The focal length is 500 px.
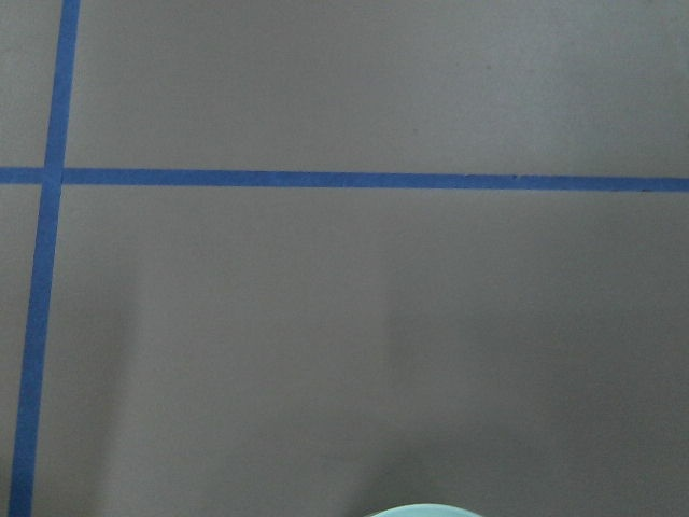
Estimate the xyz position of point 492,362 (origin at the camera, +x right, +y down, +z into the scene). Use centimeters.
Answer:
(8.2, 5.6, 27.7)

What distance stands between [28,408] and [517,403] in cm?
25.0

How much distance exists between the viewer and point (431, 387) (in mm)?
270

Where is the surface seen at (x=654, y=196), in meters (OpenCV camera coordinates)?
(0.196, -0.041, 0.317)

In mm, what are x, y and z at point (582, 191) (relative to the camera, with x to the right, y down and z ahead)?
(148, -44, 311)

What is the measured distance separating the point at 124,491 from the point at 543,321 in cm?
23.7

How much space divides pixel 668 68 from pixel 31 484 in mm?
454

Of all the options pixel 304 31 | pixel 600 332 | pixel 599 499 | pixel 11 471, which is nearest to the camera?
pixel 11 471

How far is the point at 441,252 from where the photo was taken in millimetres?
289

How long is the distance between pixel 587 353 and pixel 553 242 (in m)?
0.067

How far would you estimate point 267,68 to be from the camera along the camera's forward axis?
0.304 metres

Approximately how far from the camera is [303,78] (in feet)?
1.001

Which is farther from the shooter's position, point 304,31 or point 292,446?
point 304,31

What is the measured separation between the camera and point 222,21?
1.008 ft

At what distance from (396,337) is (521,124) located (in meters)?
0.159

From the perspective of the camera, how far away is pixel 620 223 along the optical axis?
30.9 centimetres

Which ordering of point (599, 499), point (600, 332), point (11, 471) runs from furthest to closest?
point (600, 332)
point (599, 499)
point (11, 471)

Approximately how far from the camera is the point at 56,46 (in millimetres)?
289

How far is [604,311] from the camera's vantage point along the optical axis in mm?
293

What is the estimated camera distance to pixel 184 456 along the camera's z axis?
246 mm

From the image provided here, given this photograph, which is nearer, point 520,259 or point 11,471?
point 11,471

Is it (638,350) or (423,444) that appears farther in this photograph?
(638,350)

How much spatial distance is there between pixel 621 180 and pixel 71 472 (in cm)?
35.0
